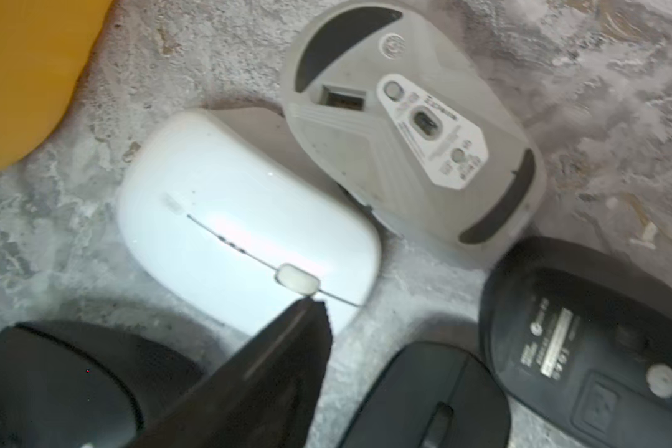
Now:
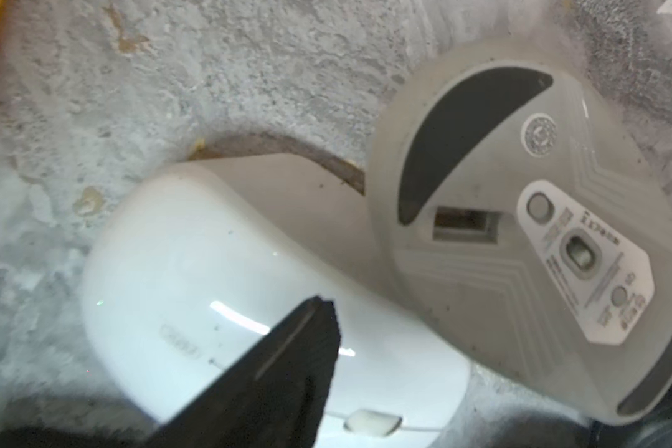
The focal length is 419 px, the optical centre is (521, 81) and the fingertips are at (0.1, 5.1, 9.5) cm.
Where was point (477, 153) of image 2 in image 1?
[348, 55]
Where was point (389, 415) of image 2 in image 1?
[309, 275]
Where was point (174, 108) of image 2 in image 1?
[191, 86]
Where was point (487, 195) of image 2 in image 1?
[355, 80]
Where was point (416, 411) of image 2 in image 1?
[335, 282]
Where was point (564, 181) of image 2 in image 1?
[412, 75]
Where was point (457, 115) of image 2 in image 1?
[336, 33]
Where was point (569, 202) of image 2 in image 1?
[415, 88]
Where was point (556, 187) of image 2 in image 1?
[405, 78]
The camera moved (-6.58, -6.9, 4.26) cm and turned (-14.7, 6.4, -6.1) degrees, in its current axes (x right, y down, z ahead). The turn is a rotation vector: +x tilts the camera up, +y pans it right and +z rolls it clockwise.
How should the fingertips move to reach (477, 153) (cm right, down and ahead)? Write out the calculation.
In image 1: (348, 55)
Lens distortion: small
Without the rotation = (348, 55) rotated by (14.7, -6.4, 6.1) degrees = (288, -86)
Shift in y = -86 - 153 = -239 px
Pixels from centre = -86 - 81 = -167 px
Depth = (focal length * move down - pixels from centre * move ahead) / shift = (419 * (-6.9) - (-167) * 4.26) / (-239) = (-2891.1 - (-711.42)) / (-239) = -2179.68 / (-239) = 9.1 cm
Right of the camera = (x - centre x) * depth / focal length = (477 - 521) * 9.1 / 419 = -1.0 cm
Down from the camera = (y - centre y) * depth / focal length = (153 - 81) * 9.1 / 419 = 1.6 cm
From the fingertips = (right, down, depth) - fingertips = (-1.0, 1.6, 9.1) - (0.1, 5.1, 9.5) = (-1.1, -3.5, -0.4) cm
If I closed now, would that point be between the fingertips? no
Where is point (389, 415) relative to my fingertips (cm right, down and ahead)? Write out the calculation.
In image 1: (309, 275)
Lens distortion: small
Without the rotation = (309, 275) rotated by (14.7, -6.4, 6.1) degrees = (251, 139)
Shift in y = 139 - 415 = -276 px
Pixels from centre = 139 - 81 = 58 px
Depth = (focal length * move down - pixels from centre * move ahead) / shift = (419 * (-6.9) - 58 * 4.26) / (-276) = (-2891.1 - 247.08) / (-276) = -3138.18 / (-276) = 11.4 cm
Right of the camera: about -3.6 cm
Down from the camera: about 8.5 cm
From the fingertips = (right, down, depth) - fingertips = (-3.6, 8.5, 11.4) - (0.1, 5.1, 9.5) = (-3.7, 3.4, 1.9) cm
If I closed now, would that point be between the fingertips? no
